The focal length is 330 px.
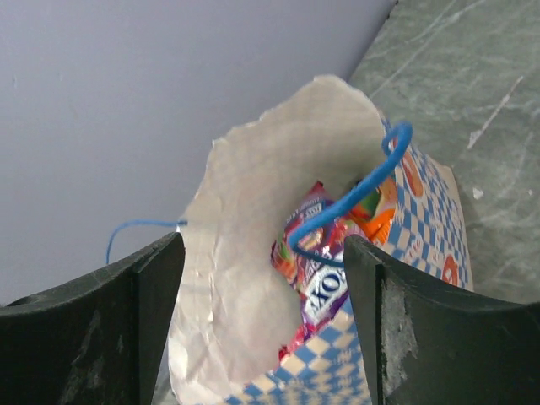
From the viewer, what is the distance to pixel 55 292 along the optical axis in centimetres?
8.3

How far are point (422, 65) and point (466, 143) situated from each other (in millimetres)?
165

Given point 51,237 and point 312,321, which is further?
point 51,237

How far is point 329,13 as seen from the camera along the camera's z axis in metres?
0.584

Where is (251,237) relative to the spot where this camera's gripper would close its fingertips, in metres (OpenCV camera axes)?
(-0.029, 0.032, 0.289)

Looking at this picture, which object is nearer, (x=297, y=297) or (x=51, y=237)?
(x=297, y=297)

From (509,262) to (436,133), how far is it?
0.651ft

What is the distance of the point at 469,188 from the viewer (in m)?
0.415

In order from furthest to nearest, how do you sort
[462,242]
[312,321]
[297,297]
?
[297,297] → [312,321] → [462,242]

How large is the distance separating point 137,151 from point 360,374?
0.475 meters

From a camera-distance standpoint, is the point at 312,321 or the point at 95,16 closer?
the point at 312,321

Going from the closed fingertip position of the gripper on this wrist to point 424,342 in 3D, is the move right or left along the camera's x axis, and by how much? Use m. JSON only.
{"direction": "right", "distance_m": 0.034}

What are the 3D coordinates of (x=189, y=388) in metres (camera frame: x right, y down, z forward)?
(-0.080, 0.173, 0.303)

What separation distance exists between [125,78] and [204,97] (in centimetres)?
12.2

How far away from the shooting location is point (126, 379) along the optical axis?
9.2 cm

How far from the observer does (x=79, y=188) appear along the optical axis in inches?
20.82

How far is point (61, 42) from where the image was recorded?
43.5 cm

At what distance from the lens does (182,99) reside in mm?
539

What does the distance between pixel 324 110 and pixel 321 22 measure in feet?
1.139

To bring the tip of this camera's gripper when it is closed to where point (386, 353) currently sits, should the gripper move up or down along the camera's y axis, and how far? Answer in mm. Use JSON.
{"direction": "down", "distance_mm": 26}

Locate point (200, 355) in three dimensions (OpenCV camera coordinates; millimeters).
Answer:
(-77, 157, 334)

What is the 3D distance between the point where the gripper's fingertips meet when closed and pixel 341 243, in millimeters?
220

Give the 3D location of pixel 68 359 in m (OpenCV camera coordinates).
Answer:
(-0.042, 0.032, 0.067)

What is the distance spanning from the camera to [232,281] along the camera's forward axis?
0.408m

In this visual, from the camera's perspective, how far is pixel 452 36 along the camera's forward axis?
49.9 centimetres

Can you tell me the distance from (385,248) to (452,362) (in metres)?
0.129

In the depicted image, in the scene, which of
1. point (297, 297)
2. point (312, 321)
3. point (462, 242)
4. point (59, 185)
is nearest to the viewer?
point (462, 242)
